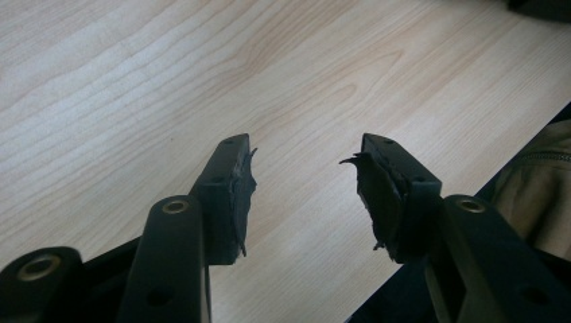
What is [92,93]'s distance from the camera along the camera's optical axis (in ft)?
0.60

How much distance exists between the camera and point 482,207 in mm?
72

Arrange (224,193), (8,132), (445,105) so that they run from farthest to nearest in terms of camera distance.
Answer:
(445,105), (8,132), (224,193)

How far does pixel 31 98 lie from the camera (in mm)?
178

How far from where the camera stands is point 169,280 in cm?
5.5

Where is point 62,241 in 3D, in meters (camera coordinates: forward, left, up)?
(0.178, 0.137, -0.049)

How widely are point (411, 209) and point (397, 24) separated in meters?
0.20

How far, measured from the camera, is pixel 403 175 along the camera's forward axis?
8.1cm

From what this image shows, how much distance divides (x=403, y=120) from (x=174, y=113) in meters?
0.17

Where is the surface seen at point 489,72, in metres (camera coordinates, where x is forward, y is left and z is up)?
(0.245, -0.172, 0.076)

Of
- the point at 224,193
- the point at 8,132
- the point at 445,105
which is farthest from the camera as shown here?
the point at 445,105

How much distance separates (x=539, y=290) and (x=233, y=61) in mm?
195

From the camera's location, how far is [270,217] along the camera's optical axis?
203 mm

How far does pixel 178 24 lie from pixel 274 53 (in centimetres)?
6.7

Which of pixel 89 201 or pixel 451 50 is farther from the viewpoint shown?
pixel 451 50

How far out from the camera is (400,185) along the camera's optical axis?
8.2 centimetres

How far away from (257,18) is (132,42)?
0.09m

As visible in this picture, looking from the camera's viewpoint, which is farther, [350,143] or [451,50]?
[451,50]

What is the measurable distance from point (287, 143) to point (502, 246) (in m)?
0.16

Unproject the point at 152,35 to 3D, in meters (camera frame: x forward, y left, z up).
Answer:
(0.193, 0.088, 0.084)

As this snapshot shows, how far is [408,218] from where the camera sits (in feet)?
0.26

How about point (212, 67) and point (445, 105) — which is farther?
point (445, 105)

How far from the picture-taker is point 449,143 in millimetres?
235
